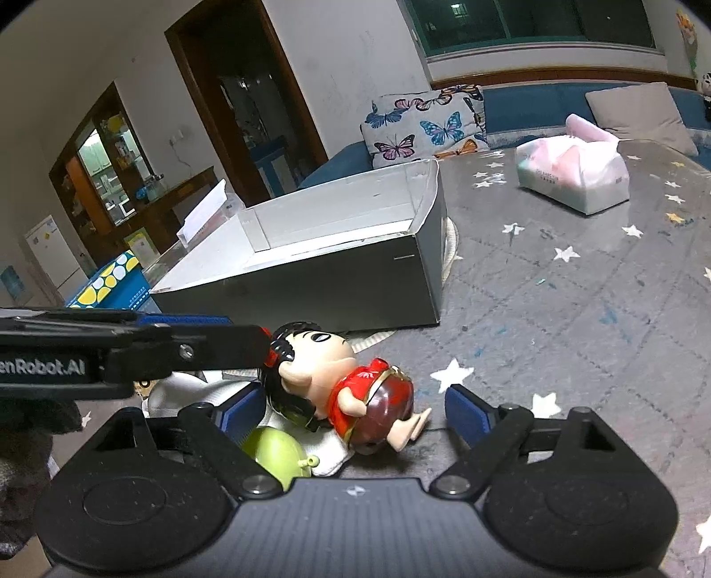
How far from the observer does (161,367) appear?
3.82 inches

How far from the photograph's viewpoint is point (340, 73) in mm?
1675

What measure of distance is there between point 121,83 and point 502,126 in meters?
3.12

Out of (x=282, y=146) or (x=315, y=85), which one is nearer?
(x=315, y=85)

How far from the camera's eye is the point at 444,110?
137.4 cm

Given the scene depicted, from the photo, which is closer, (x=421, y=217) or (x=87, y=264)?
(x=421, y=217)

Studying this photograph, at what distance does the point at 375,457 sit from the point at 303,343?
0.239 ft

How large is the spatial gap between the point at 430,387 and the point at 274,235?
327 millimetres

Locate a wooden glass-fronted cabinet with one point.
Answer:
(104,164)

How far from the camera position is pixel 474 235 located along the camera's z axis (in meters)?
0.31

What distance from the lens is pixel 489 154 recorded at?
1.689 ft

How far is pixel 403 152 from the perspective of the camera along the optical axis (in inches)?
58.84

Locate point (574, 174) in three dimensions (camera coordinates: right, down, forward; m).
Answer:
(0.215, -0.130, 0.252)

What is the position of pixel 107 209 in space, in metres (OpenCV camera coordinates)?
(-3.293, -1.302, 3.327)

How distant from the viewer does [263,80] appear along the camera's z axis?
319.4 cm

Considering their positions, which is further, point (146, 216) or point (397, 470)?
point (146, 216)

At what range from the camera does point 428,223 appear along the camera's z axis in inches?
8.17

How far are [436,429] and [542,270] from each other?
0.510 feet

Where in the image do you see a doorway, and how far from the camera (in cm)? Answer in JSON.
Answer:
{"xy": [249, 102], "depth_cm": 330.0}
